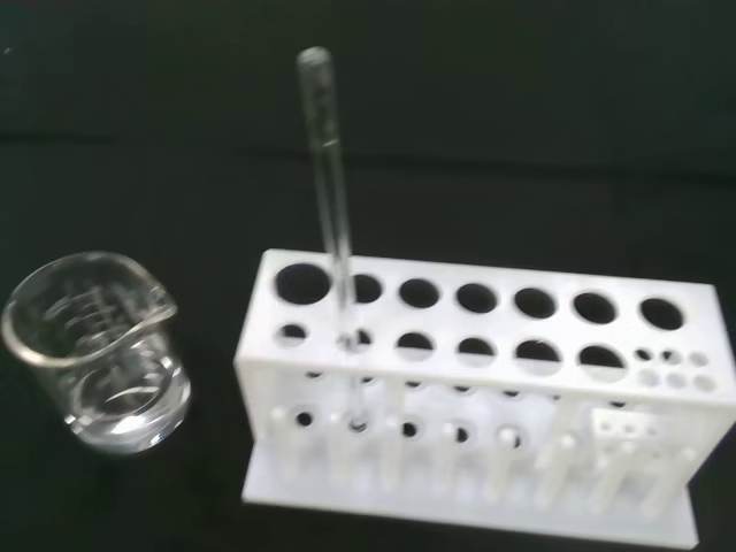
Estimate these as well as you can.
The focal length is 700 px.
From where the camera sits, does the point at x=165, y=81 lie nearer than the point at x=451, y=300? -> No
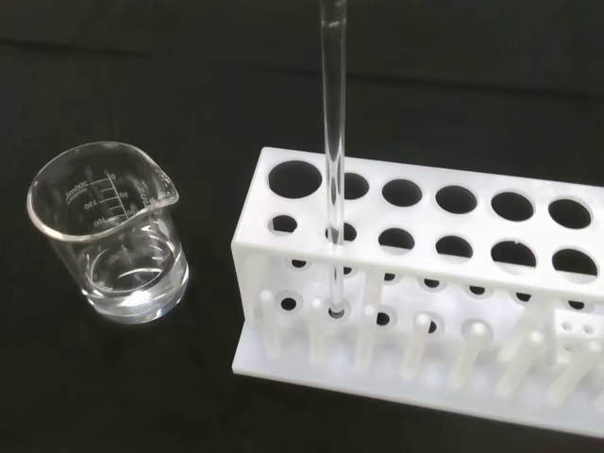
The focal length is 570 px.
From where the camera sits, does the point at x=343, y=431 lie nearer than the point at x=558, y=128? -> Yes
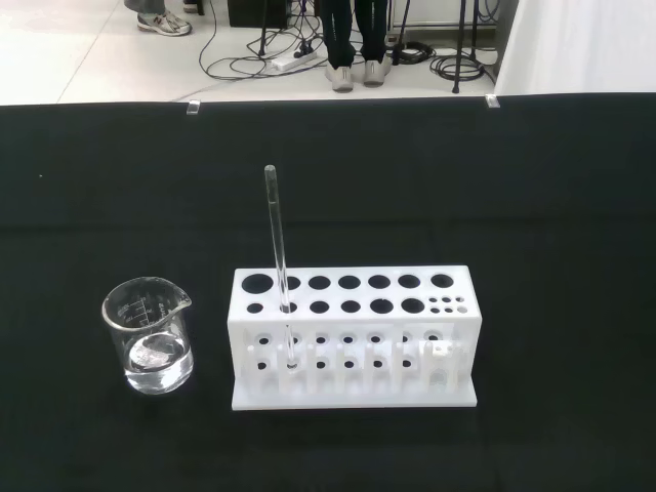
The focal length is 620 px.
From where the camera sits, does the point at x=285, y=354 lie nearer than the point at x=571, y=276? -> Yes
